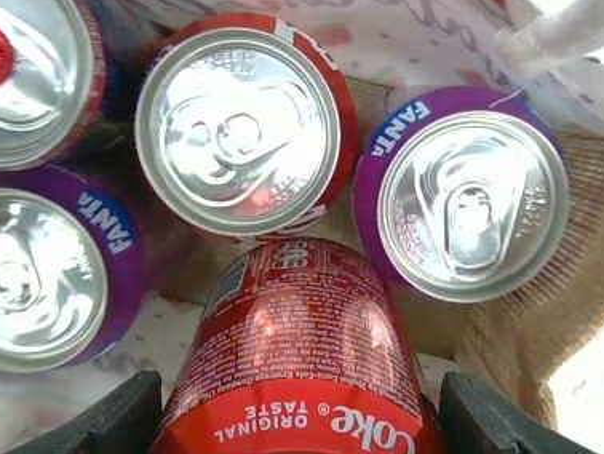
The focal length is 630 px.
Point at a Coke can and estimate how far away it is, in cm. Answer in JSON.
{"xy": [245, 127], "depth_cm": 16.6}
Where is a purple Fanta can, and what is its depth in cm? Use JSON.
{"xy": [39, 262], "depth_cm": 17.5}
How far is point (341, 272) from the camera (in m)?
0.163
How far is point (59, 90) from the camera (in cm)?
14.6
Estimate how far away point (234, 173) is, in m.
0.169
